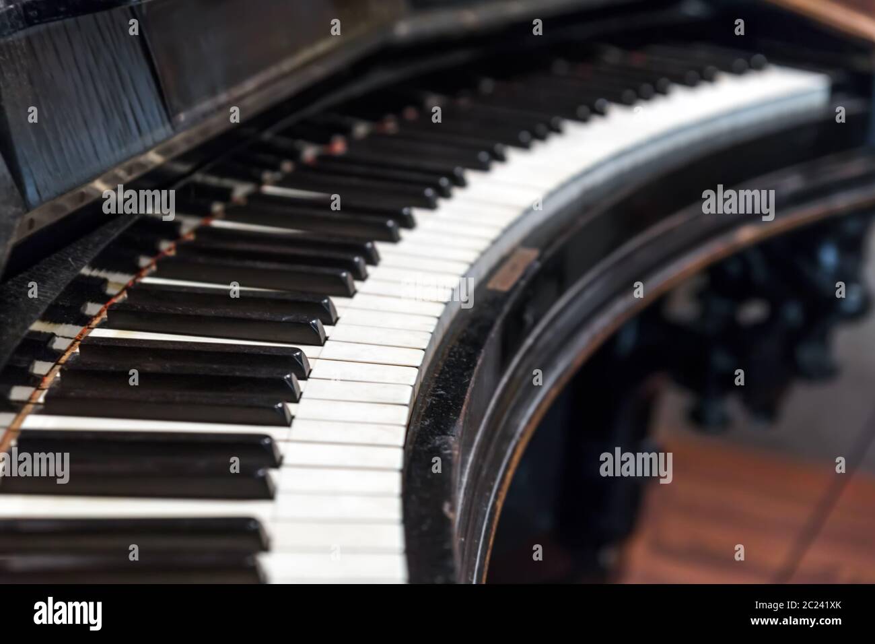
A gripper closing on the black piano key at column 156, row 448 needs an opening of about 1 centimeter.
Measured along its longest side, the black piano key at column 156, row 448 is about 9 centimeters.
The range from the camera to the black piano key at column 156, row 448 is 50 centimeters.
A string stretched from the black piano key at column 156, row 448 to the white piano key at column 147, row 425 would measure 2 centimeters.
